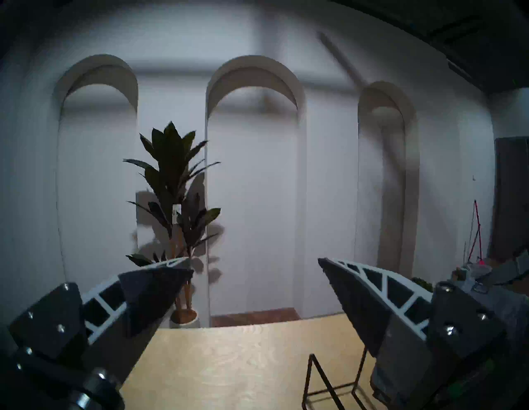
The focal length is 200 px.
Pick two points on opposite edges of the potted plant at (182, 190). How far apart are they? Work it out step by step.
Physical span ≈ 71.3 cm
Opposite edges: (140, 135), (208, 224)
Span in pixels = sqrt((208 - 140)^2 + (224 - 135)^2) = 112 px
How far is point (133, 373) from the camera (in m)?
0.353
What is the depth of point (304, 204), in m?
1.680
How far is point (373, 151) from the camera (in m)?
1.947
